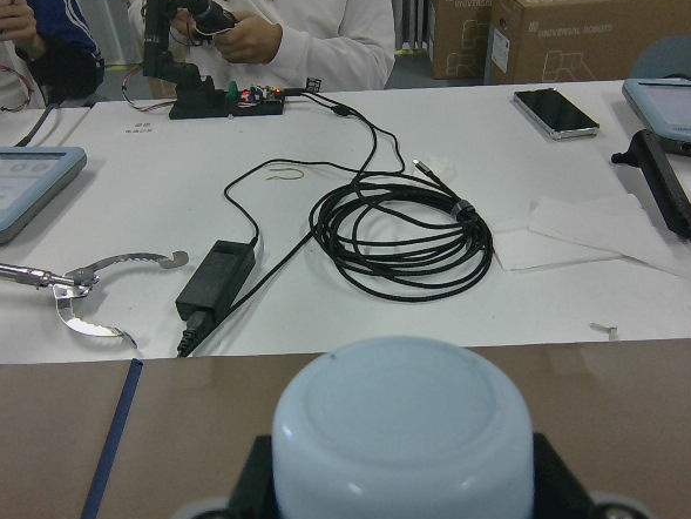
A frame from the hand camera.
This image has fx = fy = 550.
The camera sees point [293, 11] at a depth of 116.7 cm.
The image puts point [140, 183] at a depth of 80.1 cm.
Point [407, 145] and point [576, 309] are 39.5 cm apart.
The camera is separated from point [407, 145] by 85.4 cm.
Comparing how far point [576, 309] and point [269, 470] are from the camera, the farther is point [576, 309].
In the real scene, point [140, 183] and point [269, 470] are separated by 74.2 cm, point to point.
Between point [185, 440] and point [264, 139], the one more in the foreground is point [185, 440].
